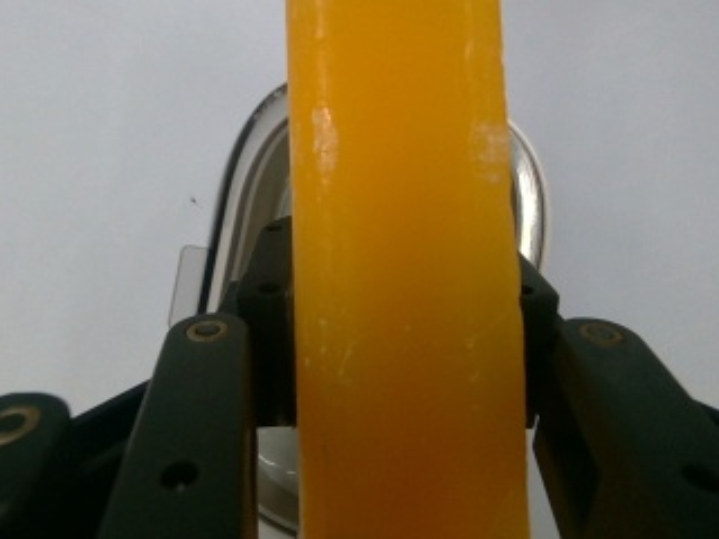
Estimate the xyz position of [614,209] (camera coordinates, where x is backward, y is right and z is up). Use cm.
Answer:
(-18.4, 9.5, 2.2)

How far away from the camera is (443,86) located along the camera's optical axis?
0.076 meters

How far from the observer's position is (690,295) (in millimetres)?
184

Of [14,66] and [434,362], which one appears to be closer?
[434,362]

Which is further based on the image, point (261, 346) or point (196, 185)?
point (196, 185)

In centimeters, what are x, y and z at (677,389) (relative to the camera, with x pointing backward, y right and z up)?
(-6.5, 4.2, -1.6)

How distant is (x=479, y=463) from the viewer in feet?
0.241

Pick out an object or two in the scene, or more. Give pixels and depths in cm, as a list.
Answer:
- orange block [405, 270]: 7.4 cm

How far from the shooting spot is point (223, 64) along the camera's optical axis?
7.13 inches

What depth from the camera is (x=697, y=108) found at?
7.37 inches

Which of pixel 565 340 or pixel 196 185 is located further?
pixel 196 185

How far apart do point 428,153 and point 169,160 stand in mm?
132

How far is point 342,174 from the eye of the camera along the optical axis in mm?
74

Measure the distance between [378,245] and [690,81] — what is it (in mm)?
181

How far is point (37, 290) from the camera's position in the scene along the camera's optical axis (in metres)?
0.172

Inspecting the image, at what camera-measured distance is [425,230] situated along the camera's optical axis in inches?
2.93

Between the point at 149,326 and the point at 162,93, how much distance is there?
87mm

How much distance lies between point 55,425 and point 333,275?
0.135ft
